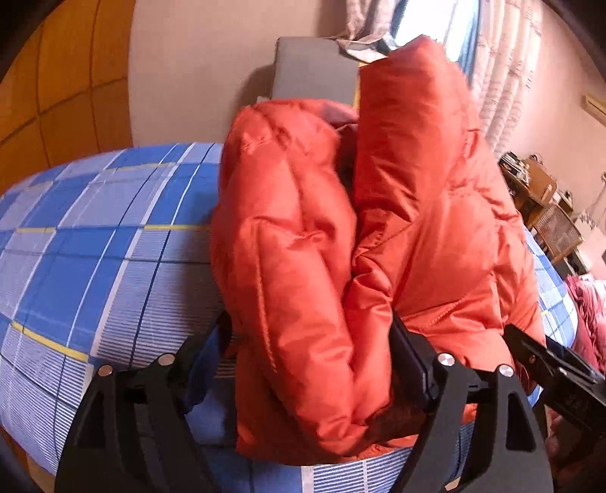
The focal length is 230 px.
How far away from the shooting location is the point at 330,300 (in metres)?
0.08

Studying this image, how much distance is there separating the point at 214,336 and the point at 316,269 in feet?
0.17

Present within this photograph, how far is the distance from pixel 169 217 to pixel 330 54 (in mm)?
1050

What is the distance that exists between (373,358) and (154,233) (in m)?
0.26

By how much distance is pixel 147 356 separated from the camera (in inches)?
5.69

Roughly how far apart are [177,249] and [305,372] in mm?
205

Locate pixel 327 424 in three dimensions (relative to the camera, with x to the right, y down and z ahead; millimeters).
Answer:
(9, 59, 67)

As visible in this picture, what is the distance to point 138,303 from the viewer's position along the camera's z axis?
17.3 centimetres

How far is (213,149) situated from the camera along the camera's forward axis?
0.39 meters

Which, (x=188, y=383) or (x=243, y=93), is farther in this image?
(x=243, y=93)

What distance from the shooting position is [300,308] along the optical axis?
7.9 centimetres

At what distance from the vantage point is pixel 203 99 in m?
1.06

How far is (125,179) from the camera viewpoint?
294 millimetres

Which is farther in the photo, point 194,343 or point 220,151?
point 220,151

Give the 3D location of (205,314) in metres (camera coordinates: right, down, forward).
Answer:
(-0.081, 0.050, 0.183)

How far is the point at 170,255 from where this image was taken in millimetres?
216

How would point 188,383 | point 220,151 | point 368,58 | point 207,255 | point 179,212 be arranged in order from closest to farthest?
point 188,383, point 207,255, point 179,212, point 220,151, point 368,58

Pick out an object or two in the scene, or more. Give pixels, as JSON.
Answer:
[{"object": "blue checked sheet", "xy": [95, 235]}, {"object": "wooden wardrobe", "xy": [57, 76]}]
